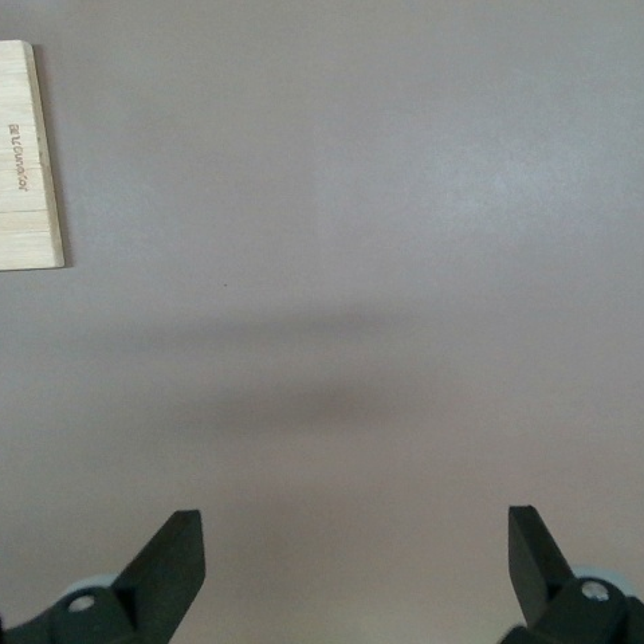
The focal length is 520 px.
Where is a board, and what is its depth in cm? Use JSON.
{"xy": [8, 213], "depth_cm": 55.8}
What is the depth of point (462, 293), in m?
0.57
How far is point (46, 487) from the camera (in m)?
0.64
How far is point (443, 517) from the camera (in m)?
0.62
